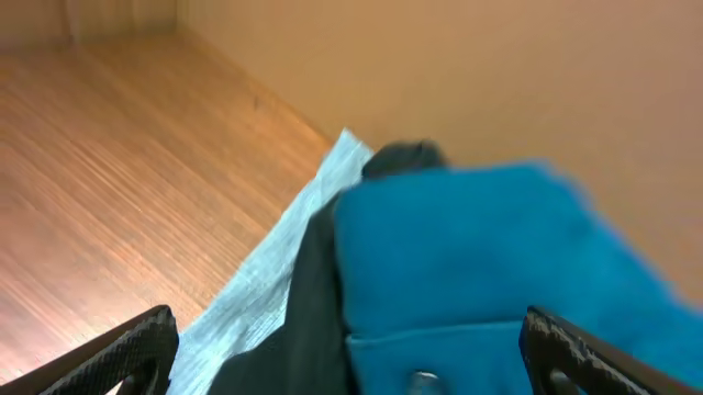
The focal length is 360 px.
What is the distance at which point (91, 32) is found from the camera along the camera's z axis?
1.054 ft

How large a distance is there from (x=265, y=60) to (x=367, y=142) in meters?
0.13

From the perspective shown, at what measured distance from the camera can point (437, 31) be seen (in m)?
0.24

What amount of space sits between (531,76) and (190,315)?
0.854 feet

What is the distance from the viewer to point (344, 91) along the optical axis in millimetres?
317

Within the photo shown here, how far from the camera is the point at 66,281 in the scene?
8.11 inches

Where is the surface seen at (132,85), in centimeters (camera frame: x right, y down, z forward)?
(-19.8, -10.2, 31.8)

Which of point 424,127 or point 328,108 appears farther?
point 328,108

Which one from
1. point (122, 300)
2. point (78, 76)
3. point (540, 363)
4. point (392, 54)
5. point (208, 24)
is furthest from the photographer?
point (208, 24)

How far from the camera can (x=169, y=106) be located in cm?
31.7

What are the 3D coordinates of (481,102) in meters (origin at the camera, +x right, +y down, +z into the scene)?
(0.091, -0.068, 0.250)

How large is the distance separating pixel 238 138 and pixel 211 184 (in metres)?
0.06

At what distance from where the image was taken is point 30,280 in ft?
0.66

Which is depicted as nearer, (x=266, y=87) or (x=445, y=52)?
(x=445, y=52)

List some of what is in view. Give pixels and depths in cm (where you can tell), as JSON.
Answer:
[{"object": "blue shirt", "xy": [495, 252]}, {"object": "dark garment", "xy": [308, 318], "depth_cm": 16.4}]

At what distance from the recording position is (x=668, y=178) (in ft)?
0.69

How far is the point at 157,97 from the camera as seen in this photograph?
319 millimetres

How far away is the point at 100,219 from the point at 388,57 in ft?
0.77
